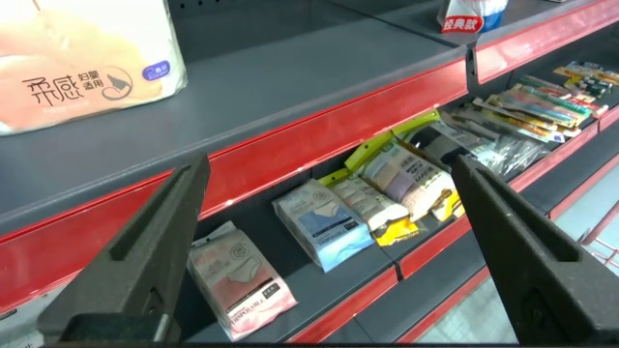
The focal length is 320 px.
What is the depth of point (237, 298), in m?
0.535
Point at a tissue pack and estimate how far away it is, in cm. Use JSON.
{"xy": [327, 227], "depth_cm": 63.1}
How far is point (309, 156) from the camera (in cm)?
26.7
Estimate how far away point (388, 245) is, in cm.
65.2
